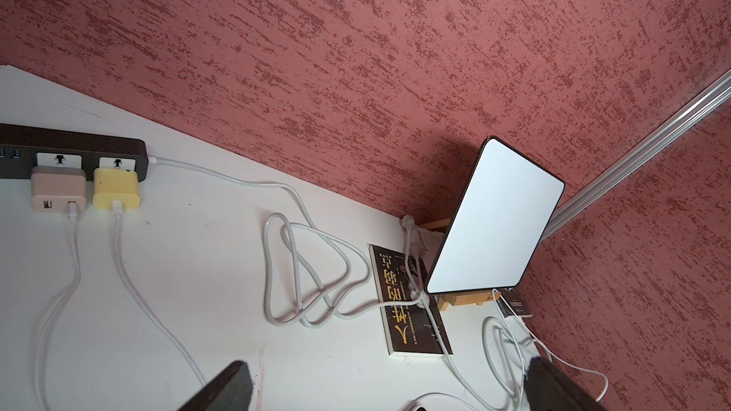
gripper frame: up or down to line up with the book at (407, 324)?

down

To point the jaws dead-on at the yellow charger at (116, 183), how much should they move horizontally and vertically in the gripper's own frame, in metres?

left: 0.341 m, down: 0.045 m

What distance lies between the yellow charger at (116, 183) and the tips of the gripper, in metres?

~0.438 m

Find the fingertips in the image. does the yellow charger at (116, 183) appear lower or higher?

higher

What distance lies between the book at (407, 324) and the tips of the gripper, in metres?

~0.447 m

